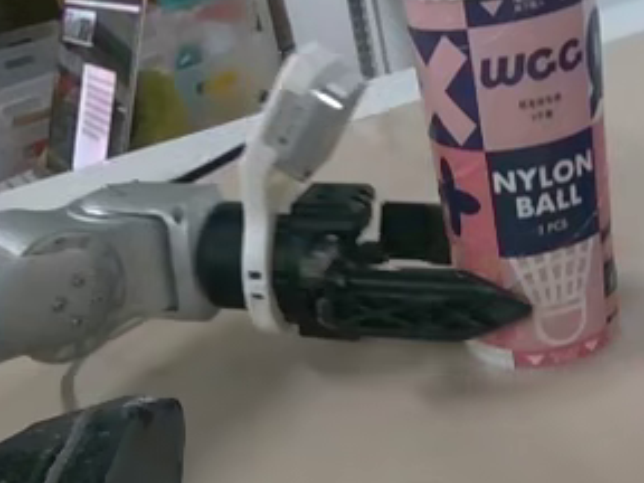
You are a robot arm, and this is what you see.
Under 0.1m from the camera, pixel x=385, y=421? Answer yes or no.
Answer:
no
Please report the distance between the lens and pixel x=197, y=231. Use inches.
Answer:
14.7in
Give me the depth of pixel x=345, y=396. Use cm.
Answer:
34.4cm
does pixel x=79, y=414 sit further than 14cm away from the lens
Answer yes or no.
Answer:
no
